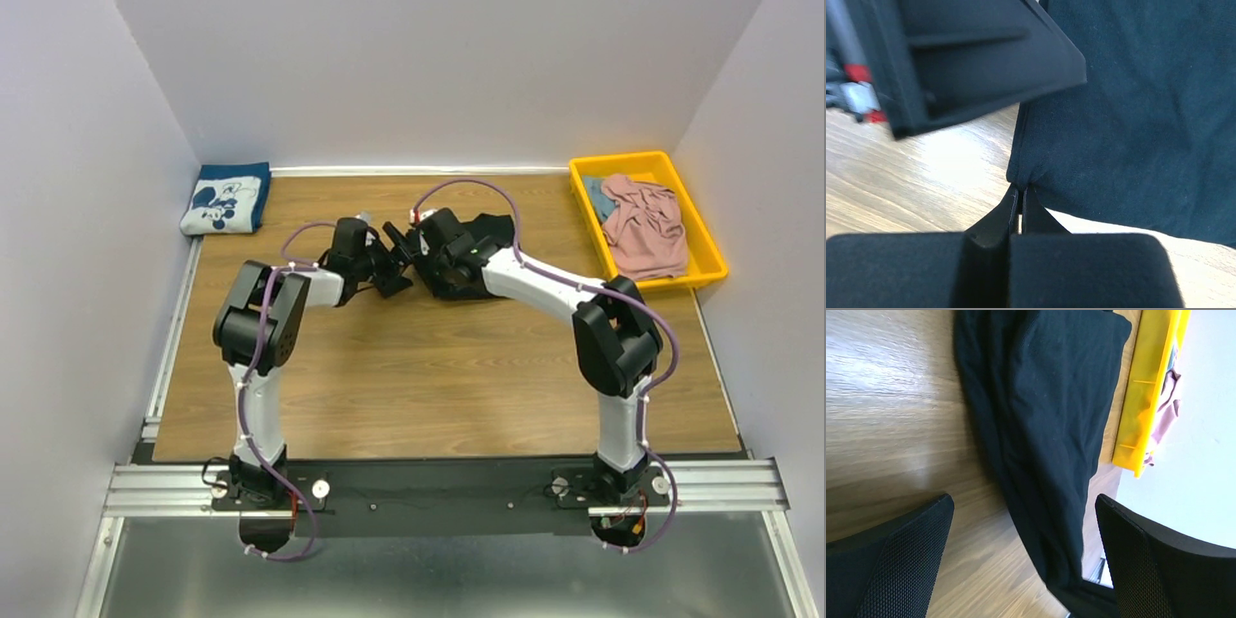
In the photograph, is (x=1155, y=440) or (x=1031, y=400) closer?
(x=1031, y=400)

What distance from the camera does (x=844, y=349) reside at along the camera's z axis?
0.292 ft

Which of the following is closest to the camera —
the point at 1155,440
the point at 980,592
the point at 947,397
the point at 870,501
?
the point at 870,501

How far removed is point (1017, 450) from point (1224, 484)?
0.695 meters

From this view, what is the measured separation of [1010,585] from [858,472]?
204mm

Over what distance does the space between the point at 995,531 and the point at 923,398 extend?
125 millimetres

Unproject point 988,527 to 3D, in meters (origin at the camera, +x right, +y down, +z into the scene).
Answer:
(-0.033, 0.050, 0.197)

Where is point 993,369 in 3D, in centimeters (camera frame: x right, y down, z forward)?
(-2.0, -5.0, 13.4)

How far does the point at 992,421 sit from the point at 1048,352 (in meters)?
0.057

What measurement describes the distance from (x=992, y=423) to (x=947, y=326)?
0.175ft

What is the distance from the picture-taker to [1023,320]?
0.133 m

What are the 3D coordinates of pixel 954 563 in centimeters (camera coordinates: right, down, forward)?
(-5.2, 6.9, 17.3)

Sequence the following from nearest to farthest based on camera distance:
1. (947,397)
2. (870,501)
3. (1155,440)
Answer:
1. (870,501)
2. (947,397)
3. (1155,440)

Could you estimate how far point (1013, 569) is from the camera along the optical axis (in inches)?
10.09

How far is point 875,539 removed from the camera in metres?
0.081

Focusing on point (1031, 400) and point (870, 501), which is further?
point (1031, 400)

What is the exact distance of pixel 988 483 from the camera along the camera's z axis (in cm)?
18.1

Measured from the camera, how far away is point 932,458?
0.134 metres

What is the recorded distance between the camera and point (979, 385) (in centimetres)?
13.9

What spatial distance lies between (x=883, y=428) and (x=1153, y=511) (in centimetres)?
75.5

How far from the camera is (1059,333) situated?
164 mm

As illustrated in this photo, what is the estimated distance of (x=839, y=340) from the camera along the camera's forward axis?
0.286ft
